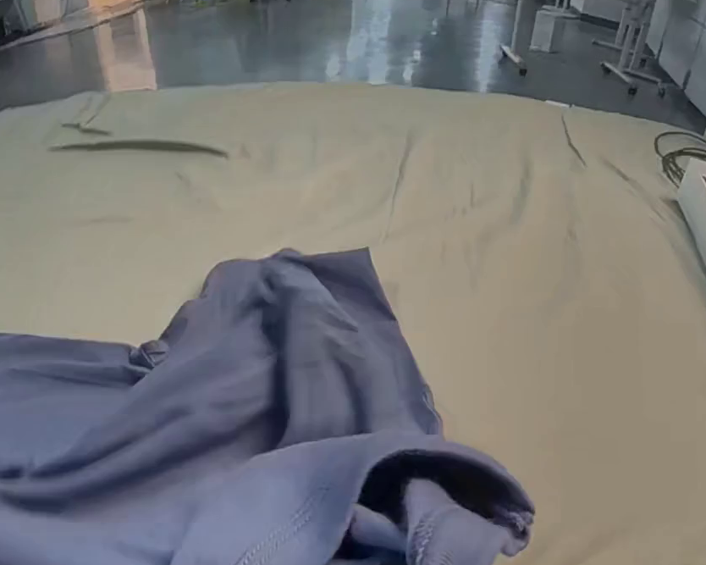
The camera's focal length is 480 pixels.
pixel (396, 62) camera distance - 2.847m
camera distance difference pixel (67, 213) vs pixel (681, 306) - 0.157m
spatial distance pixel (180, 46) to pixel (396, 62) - 1.894m
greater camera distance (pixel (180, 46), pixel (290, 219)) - pixel (180, 46)
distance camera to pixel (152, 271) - 0.473m
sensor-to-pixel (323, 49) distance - 3.126m
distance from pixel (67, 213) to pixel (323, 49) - 2.960m
